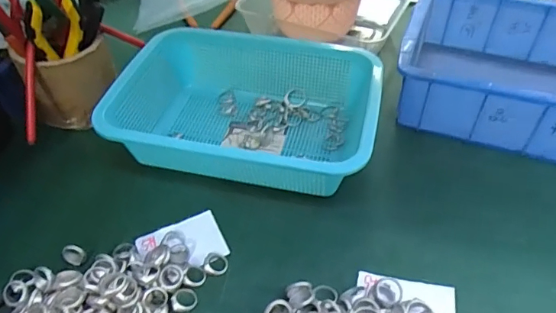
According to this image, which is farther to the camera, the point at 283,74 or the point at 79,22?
the point at 283,74

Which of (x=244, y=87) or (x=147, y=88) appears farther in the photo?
(x=244, y=87)

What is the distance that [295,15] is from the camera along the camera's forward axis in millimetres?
576

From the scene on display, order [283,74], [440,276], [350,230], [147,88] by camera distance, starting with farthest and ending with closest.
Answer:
[283,74], [147,88], [350,230], [440,276]

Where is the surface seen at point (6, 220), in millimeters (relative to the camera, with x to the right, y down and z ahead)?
(-264, 62, 431)

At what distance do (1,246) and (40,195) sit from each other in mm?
62

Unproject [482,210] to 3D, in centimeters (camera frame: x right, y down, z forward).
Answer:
(19.8, 5.2, 43.0)

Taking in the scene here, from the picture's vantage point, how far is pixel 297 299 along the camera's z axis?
361mm

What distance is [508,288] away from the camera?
373mm

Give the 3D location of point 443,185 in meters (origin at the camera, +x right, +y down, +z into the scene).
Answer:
(0.171, 0.030, 0.459)

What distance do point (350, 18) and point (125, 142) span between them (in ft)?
1.125

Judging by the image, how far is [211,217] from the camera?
1.404ft

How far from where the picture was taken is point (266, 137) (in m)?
0.493

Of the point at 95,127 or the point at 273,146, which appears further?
the point at 273,146

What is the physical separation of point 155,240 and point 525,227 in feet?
1.127

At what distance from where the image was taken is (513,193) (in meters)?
0.442

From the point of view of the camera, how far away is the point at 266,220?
1.407 feet

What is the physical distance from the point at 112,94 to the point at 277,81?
190 millimetres

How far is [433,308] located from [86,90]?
0.404m

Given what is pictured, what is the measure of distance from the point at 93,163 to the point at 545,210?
1.530ft

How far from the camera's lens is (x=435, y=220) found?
427 mm

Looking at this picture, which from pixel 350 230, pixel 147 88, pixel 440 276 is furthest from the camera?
pixel 147 88

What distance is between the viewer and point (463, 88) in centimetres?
44.8
